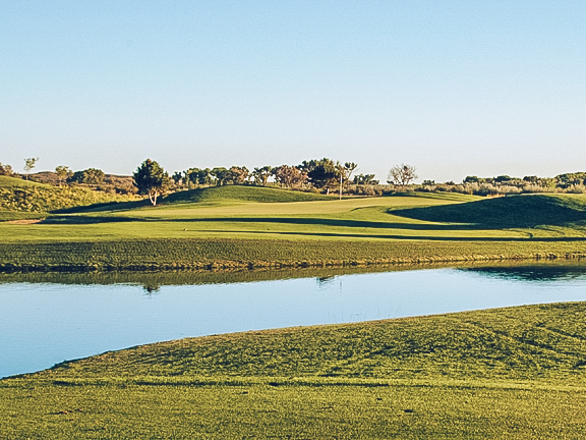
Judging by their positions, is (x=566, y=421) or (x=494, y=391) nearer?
(x=566, y=421)

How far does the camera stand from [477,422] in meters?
9.54

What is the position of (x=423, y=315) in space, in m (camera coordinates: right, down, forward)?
(4.11, 2.99, 22.47)

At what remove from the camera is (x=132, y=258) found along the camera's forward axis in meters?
35.2

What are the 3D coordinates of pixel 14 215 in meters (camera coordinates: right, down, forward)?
(-21.45, -0.35, 53.98)

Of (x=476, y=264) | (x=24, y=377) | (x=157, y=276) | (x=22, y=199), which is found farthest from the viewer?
(x=22, y=199)

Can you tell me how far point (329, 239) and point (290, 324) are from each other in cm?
2076

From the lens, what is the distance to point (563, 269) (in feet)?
120

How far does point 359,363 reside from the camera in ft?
47.2

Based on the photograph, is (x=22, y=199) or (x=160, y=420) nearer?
(x=160, y=420)

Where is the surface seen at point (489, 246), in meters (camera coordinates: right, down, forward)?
(11.95, 1.64, 43.53)

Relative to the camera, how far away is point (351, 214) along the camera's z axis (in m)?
58.5

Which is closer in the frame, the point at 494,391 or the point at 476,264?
the point at 494,391

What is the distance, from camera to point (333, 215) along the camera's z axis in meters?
57.7

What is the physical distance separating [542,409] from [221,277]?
23044mm

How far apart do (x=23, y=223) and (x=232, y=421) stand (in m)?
44.4

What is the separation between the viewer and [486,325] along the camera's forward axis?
18196 millimetres

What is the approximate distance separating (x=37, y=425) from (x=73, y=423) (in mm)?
463

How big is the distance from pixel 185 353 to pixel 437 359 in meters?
5.49

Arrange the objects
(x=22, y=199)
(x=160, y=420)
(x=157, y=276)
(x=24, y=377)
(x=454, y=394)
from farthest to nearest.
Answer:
(x=22, y=199) > (x=157, y=276) > (x=24, y=377) > (x=454, y=394) > (x=160, y=420)

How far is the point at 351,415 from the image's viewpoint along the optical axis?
985cm

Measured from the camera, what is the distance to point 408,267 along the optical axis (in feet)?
122

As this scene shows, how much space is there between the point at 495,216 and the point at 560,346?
45.3 m
